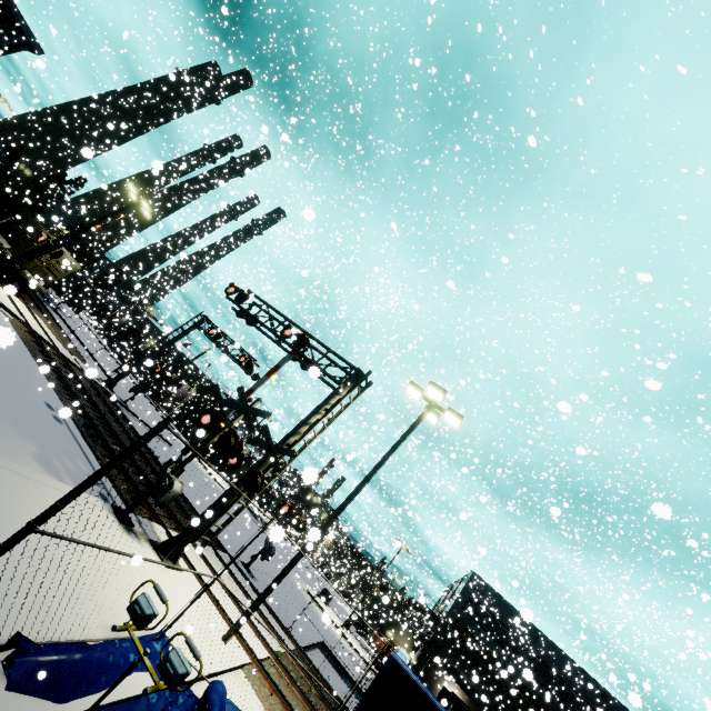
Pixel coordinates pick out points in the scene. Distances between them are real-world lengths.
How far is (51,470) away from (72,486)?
713 millimetres

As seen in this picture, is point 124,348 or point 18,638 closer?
point 18,638

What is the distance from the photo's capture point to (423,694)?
8.38 metres

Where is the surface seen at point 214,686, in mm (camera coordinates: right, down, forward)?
(-2767, 6508, 7000)

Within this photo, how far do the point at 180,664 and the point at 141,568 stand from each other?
6591 mm

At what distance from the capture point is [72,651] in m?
4.72

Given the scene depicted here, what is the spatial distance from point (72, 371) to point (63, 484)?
14.4 metres

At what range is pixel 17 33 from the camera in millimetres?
35906

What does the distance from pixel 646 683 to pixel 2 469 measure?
13.4 meters

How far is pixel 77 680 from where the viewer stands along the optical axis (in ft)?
15.3

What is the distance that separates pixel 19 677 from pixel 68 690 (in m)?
0.73

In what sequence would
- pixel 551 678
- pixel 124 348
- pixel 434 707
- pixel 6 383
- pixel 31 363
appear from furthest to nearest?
pixel 124 348 > pixel 551 678 > pixel 31 363 > pixel 6 383 > pixel 434 707

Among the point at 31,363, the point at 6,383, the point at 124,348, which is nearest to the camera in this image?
the point at 6,383

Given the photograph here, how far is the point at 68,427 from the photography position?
13.4m

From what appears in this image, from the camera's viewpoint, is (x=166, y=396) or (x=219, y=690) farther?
(x=166, y=396)

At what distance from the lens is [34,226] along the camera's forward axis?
25.1 m

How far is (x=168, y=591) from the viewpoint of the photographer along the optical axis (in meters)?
9.23

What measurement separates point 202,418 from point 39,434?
457 cm

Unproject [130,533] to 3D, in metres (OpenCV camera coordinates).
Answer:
(-6.31, 5.00, 9.98)

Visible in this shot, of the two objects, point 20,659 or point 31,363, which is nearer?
point 20,659

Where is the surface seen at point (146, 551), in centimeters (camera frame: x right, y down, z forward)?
(-586, 549, 995)

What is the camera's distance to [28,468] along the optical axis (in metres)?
8.66

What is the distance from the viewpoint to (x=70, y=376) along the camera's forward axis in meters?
13.2
